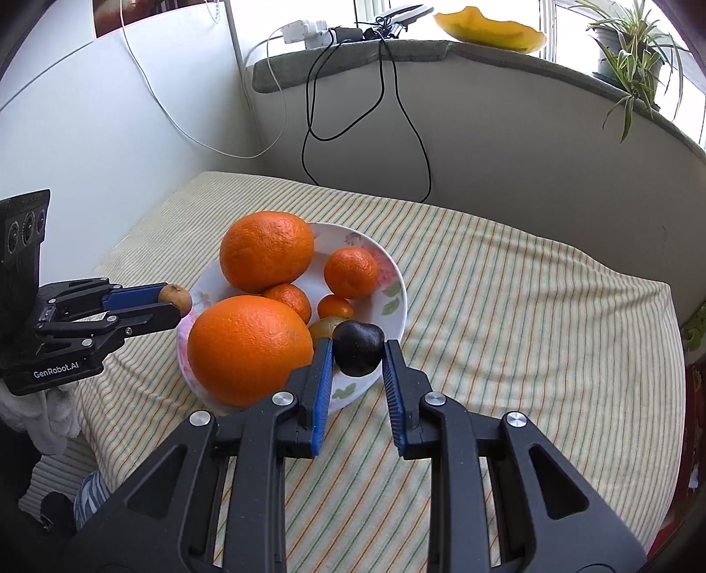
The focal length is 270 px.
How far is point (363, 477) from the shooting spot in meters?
0.127

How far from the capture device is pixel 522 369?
0.518ft

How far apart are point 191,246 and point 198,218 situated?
63mm

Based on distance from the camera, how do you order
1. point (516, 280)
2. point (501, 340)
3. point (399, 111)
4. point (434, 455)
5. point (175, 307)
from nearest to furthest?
point (434, 455) → point (175, 307) → point (501, 340) → point (516, 280) → point (399, 111)

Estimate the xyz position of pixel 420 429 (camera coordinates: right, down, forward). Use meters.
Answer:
(0.019, 0.044, 0.069)

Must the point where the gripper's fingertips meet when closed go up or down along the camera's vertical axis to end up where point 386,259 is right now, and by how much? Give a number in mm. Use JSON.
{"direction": "up", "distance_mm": 51}

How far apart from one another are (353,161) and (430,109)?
0.622ft

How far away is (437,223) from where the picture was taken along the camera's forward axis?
0.878 feet

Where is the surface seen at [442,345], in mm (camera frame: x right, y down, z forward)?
(62, 47, 180)

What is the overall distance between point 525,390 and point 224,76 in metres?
0.713

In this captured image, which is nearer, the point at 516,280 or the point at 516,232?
the point at 516,280

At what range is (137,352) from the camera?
198 mm

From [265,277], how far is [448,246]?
0.545 feet

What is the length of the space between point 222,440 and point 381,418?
11.4 centimetres

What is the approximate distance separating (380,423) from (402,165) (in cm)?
42.9

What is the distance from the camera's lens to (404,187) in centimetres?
48.6

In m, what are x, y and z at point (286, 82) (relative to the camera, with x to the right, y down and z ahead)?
(-0.134, -0.388, 0.420)

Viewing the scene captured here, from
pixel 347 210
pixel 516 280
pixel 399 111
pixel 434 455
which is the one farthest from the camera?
pixel 399 111

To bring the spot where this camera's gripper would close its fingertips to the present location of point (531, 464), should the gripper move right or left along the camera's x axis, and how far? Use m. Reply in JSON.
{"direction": "right", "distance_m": 0.043}

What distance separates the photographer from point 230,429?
65 mm

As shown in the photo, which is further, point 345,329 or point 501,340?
point 501,340

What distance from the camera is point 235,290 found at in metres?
0.220

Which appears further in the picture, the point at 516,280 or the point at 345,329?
the point at 516,280

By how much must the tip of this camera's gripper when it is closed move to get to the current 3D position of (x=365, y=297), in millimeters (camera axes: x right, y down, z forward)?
(7, -23, 66)

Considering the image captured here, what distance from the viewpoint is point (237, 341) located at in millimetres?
116

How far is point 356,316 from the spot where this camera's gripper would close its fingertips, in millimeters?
62

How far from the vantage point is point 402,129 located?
1.322ft
